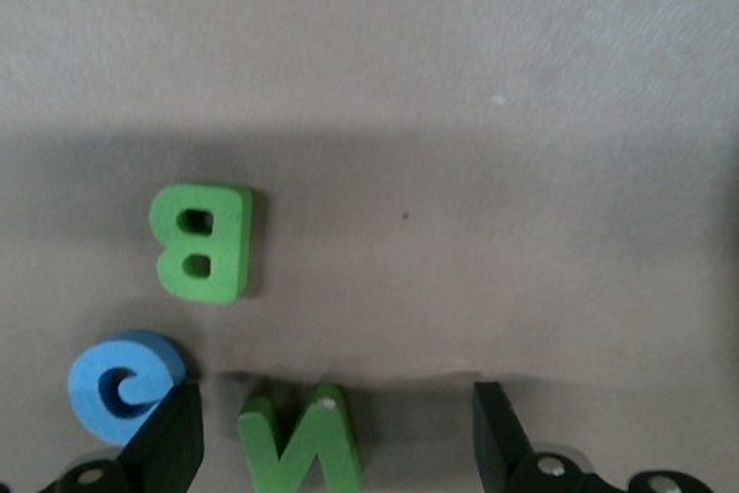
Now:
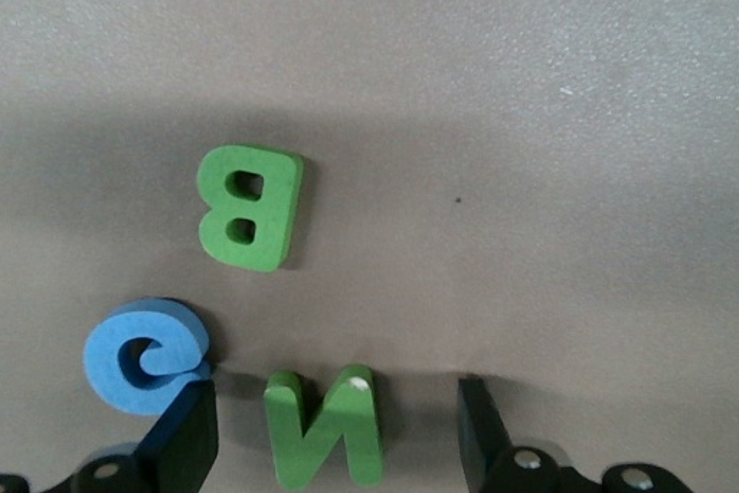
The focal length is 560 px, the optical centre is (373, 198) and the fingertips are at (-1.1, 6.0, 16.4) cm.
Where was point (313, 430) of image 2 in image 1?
[288, 452]
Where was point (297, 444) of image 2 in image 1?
[274, 467]
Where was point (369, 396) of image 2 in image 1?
[338, 415]
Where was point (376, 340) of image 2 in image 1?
[343, 359]
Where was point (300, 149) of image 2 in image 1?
[247, 181]
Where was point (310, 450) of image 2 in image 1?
[287, 472]
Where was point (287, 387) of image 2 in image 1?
[259, 412]
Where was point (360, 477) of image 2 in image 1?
out of view
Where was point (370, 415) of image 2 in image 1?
[342, 433]
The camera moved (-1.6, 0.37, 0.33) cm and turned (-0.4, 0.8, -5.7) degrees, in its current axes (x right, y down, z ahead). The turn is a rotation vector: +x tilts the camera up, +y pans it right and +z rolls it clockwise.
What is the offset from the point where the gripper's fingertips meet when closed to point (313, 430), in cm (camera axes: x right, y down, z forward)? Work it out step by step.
In image 1: (288, 452)
Lens distortion: small
With the camera's turn undone = (288, 452) rotated by (0.4, -0.8, 5.7) degrees = (256, 438)
Parallax in x = 256 - 313 = -57 px
Pixels from centre = 256 - 373 = -117 px
Depth = (focal length * move right - pixels from centre * move ahead) / parallax = (560 * (-1.6) - (-117) * 0.33) / (-57) = (-896 - (-38.61)) / (-57) = -857.39 / (-57) = 15.0 cm
Right of the camera = (x - centre x) * depth / focal length = (313 - 373) * 15.0 / 560 = -1.6 cm
Down from the camera = (y - centre y) * depth / focal length = (430 - 198) * 15.0 / 560 = 6.2 cm
Offset = (right, down, depth) - fingertips = (-1.6, 6.2, 15.0) - (-1.1, 6.0, 16.4) = (-0.5, 0.2, -1.4) cm
Would closing now pinch that exact spot? yes
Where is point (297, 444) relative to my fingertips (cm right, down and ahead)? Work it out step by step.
In image 1: (274, 467)
Lens distortion: small
With the camera's turn undone = (274, 467) rotated by (0.4, -0.8, 5.7) degrees = (240, 451)
Parallax in x = 240 - 297 = -57 px
Pixels from centre = 240 - 373 = -133 px
Depth = (focal length * move right - pixels from centre * move ahead) / parallax = (560 * (-1.6) - (-133) * 0.33) / (-57) = (-896 - (-43.89)) / (-57) = -852.11 / (-57) = 14.9 cm
Right of the camera = (x - centre x) * depth / focal length = (297 - 373) * 14.9 / 560 = -2.0 cm
Down from the camera = (y - centre y) * depth / focal length = (444 - 198) * 14.9 / 560 = 6.5 cm
Offset = (right, down, depth) - fingertips = (-2.0, 6.5, 14.9) - (-1.1, 6.0, 16.4) = (-0.9, 0.5, -1.5) cm
Would closing now pinch that exact spot? yes
